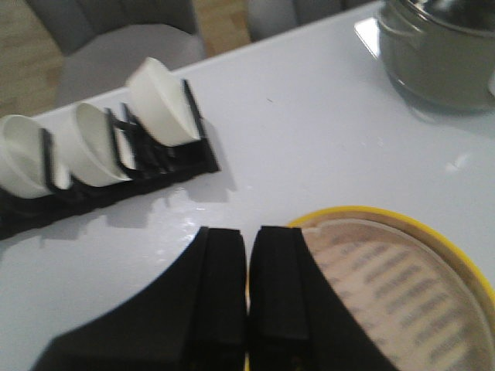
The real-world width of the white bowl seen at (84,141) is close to 2.7 inches.
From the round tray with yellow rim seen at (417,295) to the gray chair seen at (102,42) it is 47.0 inches.
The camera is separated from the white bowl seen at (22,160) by 19.0 inches.
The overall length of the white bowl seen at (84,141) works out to 4.1 inches.
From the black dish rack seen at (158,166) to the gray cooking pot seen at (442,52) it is 16.1 inches.
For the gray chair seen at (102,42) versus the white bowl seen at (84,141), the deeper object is the gray chair.
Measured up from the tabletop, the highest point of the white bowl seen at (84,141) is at 5.0 inches.
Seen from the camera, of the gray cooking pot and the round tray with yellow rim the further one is the gray cooking pot.
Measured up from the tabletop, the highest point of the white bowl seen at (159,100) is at 6.1 inches.
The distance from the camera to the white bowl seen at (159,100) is 18.1 inches.
